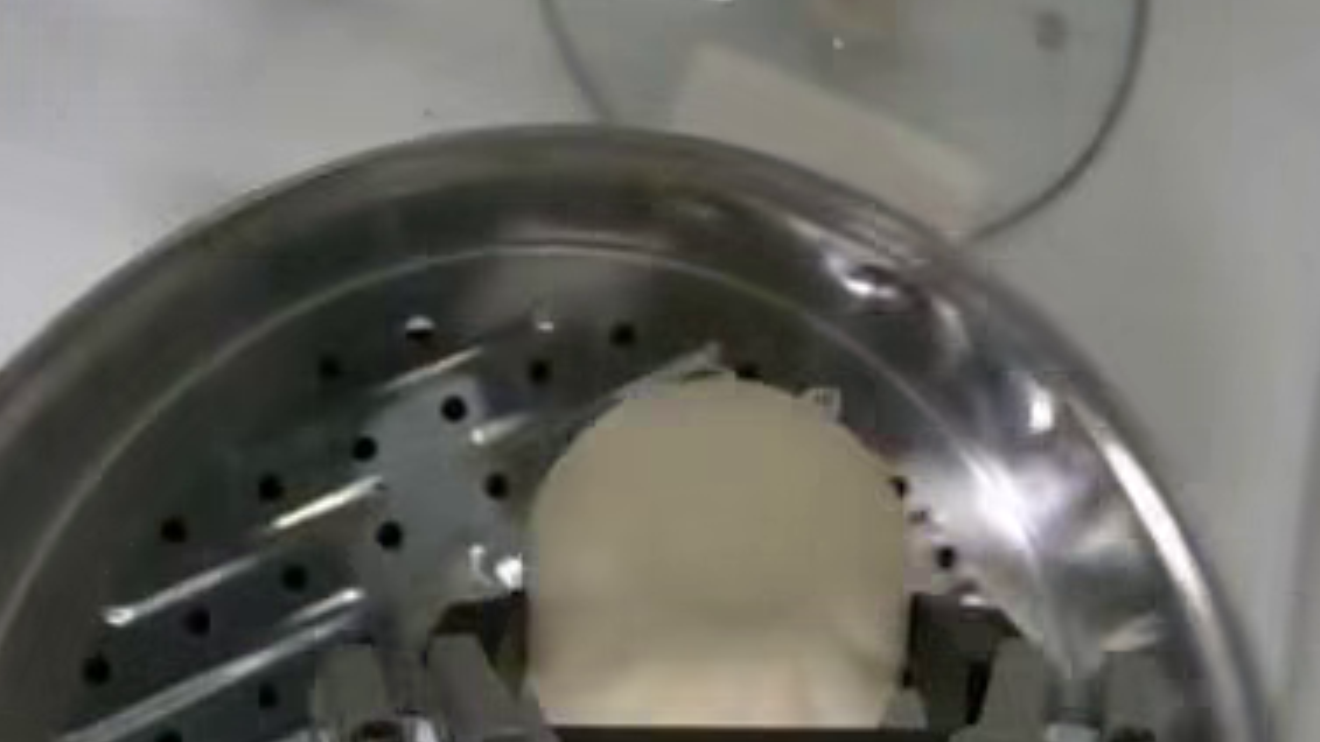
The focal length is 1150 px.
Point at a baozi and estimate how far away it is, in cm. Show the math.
Location: (705, 558)
Edge pixels: (526, 547), (908, 547)
Span in pixels = 908 − 526 = 382 px
True span ≈ 7.6 cm
Distance = focal length × true span / span in pixels = 1150 × 7.6 / 382 = 22.9 cm
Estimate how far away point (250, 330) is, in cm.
28.2
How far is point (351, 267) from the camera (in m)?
0.286
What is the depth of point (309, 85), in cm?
45.6
